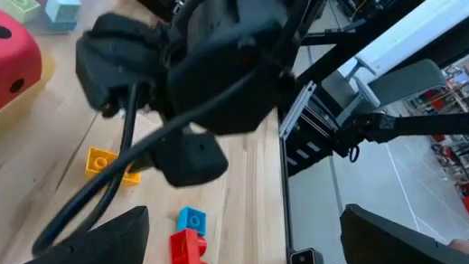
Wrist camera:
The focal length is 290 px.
Should a helper move the small blue block seen at (191, 217) left or right, as seen here, to put it in line with the gripper? Right
The gripper should steer clear of the small blue block seen at (191, 217). Does that mean moving down or up in the image? Up
